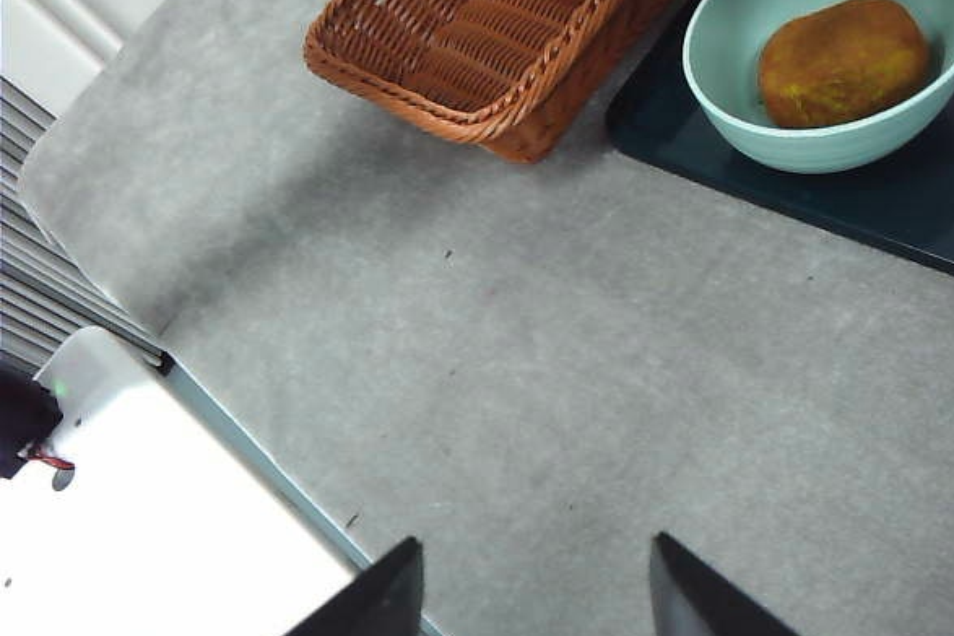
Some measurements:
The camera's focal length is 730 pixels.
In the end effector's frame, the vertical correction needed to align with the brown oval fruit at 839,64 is 8.5 cm up.
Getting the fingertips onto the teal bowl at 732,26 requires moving 9.4 cm to the right, 10.3 cm up and 28.2 cm forward.
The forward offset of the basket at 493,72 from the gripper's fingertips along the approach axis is 39.3 cm.
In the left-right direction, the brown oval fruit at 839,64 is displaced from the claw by 13.0 cm to the right.
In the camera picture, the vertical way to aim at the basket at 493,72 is up.
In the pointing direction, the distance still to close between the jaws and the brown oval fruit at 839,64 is 23.6 cm.
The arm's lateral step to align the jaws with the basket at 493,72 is 2.5 cm to the left.
